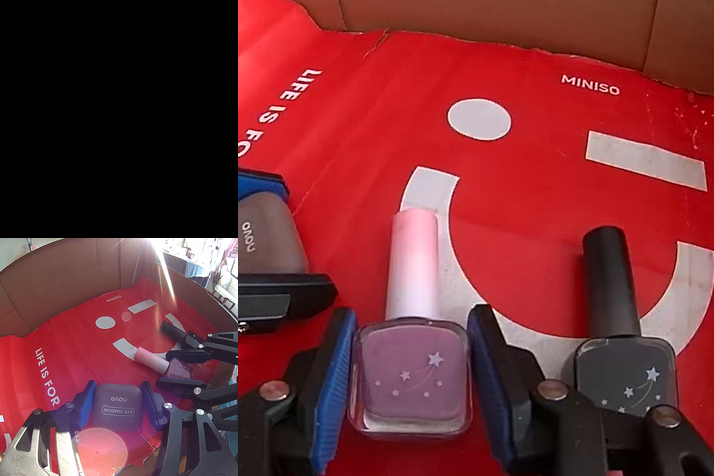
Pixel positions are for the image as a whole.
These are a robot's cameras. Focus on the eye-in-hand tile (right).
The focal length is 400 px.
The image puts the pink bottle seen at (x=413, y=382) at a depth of 0.100 m.
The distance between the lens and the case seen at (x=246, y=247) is 0.121 m.
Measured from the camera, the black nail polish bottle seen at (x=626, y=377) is 0.101 m away.
